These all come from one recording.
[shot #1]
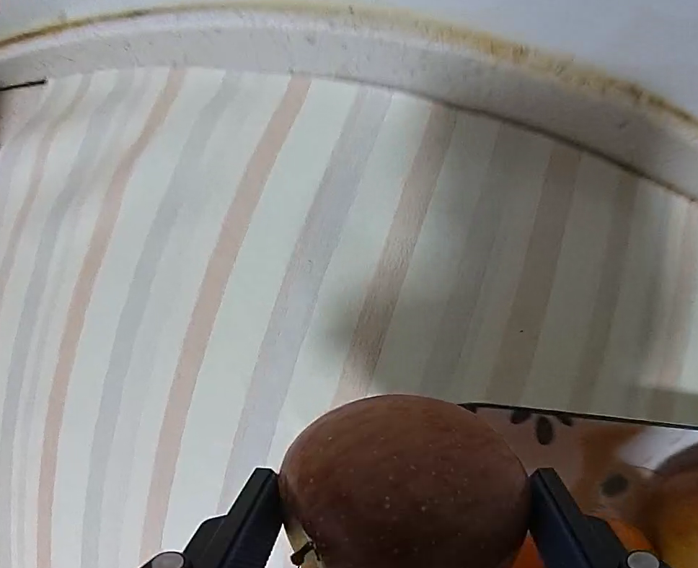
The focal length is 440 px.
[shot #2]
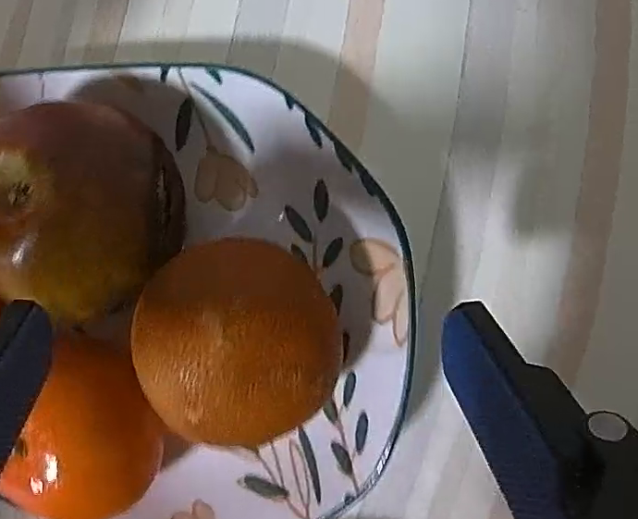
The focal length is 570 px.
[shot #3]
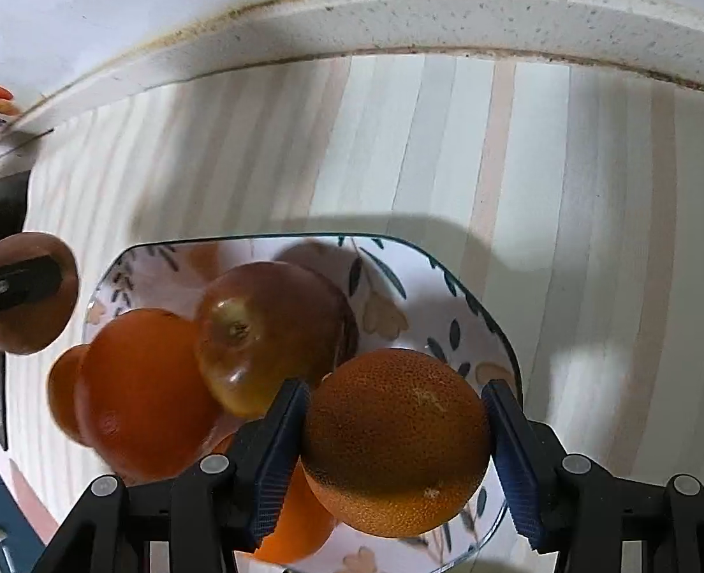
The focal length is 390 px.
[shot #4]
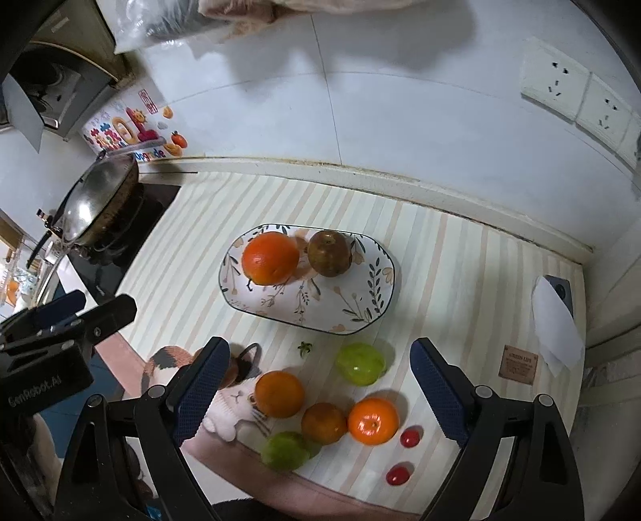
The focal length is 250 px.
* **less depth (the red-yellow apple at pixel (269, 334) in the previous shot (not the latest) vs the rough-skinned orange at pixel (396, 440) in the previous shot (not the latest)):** the rough-skinned orange
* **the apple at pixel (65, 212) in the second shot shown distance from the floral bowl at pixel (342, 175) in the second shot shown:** 7.2 cm
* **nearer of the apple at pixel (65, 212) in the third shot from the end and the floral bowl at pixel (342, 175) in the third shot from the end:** the apple
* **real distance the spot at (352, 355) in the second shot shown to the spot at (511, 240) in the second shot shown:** 6.0 cm
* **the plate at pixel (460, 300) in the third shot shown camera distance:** 13.9 cm
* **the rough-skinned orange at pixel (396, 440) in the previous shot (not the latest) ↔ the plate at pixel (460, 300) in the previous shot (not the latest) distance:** 6.9 cm
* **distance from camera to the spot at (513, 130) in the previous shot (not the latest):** 16.5 cm
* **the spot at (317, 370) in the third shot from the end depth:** 13.7 cm
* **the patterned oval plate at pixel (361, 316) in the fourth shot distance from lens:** 32.9 cm
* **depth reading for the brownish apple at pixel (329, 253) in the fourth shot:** 32.8 cm
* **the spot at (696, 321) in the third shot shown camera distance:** 12.2 cm
